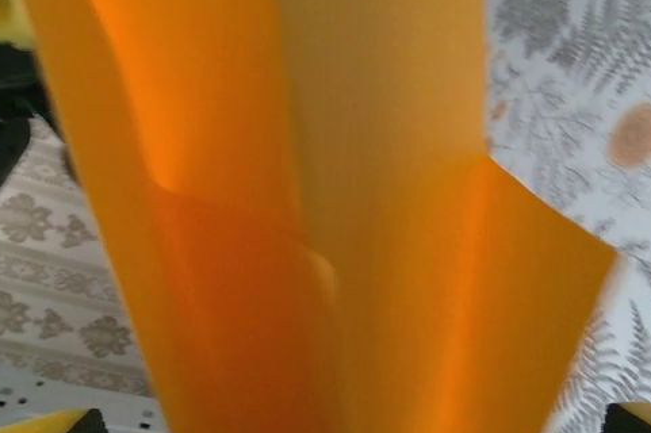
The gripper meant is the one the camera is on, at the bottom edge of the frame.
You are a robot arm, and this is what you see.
(1) Robot, is the floral cloth at (634, 14) under 20 centimeters from your finger tips? Yes or no?
Solution: no
